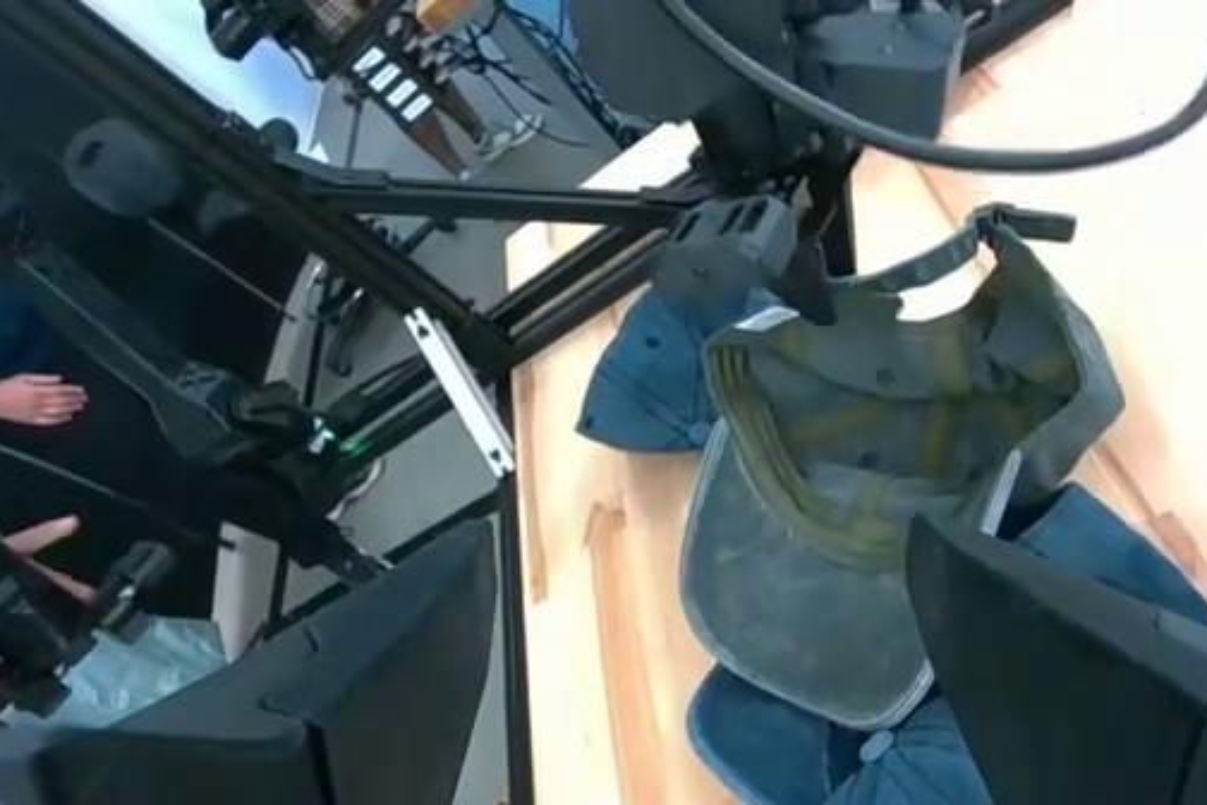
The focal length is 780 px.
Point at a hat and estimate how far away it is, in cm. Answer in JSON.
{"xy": [882, 408], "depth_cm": 41.9}
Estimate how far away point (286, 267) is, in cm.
315.6
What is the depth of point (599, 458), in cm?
59.1
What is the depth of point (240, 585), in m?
2.619
